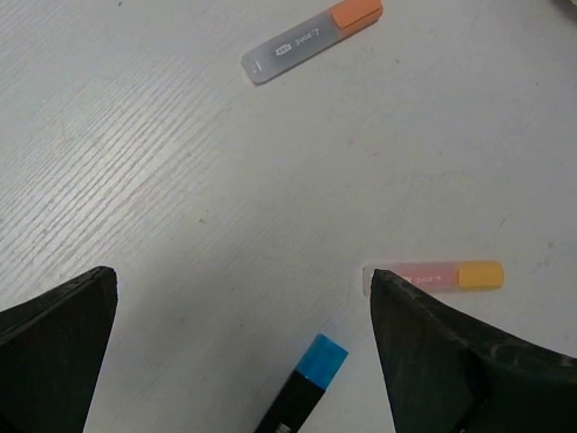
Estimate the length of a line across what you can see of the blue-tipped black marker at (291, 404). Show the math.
Actual span ≈ 2.5 cm
Endpoints: (278, 395), (307, 415)
Apparent span = √((307 - 278)² + (415 - 395)²) = 35 px
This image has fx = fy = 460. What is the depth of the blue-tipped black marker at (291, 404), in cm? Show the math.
Depth = focal length · actual span / apparent span = 460 · 2.5 / 35 = 32.9 cm
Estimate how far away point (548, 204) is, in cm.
39.4
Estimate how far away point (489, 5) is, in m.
0.384
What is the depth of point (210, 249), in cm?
32.5
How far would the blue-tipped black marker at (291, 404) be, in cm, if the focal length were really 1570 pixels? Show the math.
Depth = focal length · actual span / apparent span = 1570 · 2.5 / 35 = 112.1 cm
